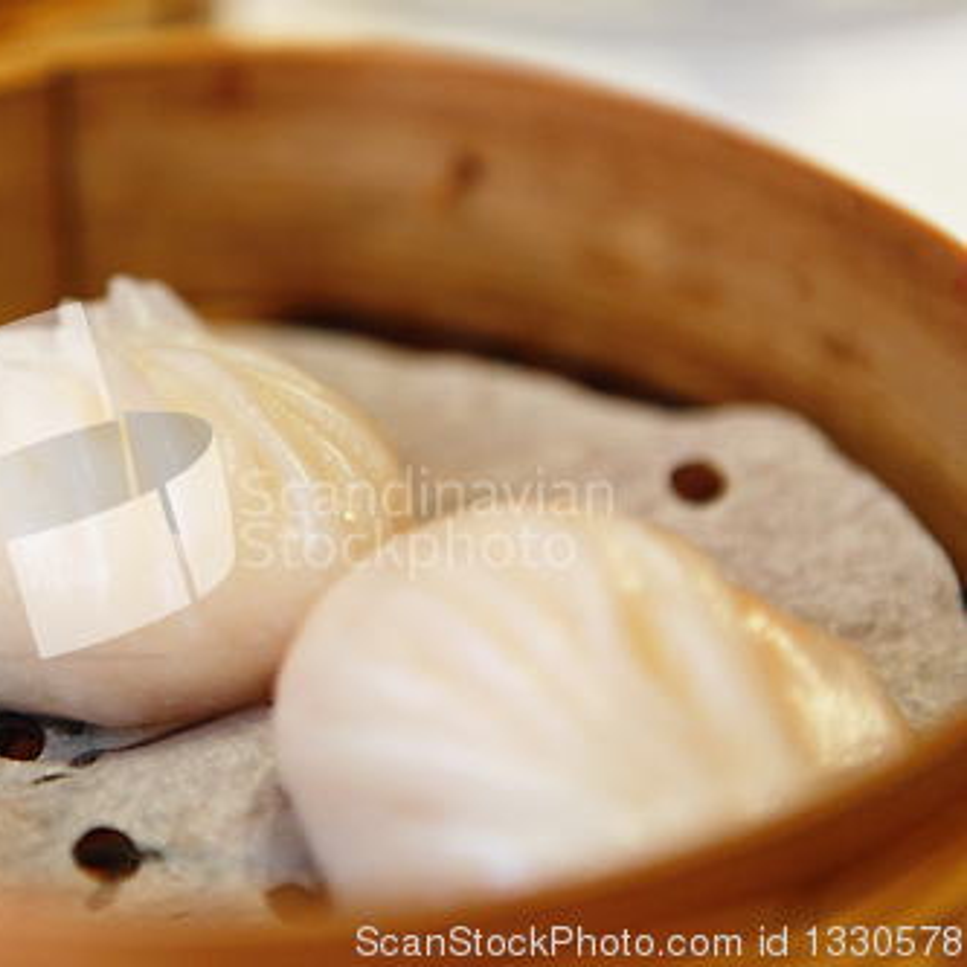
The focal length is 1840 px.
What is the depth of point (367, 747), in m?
0.144
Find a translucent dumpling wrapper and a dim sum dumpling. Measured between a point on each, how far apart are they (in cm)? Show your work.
Translucent dumpling wrapper: pixel (553, 710), depth ≈ 14.1 cm
Dim sum dumpling: pixel (65, 512), depth ≈ 16.7 cm
Gap in the image plane ≈ 4.3 cm
Depth gap = 16.7 - 14.1 = 2.6 cm
Straight-line distance = sqrt(gap in the image plane^2 + depth gap^2) = sqrt(4.3^2 + 2.6^2) = 5.0 cm
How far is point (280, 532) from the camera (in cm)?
16.8
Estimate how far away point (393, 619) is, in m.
0.148
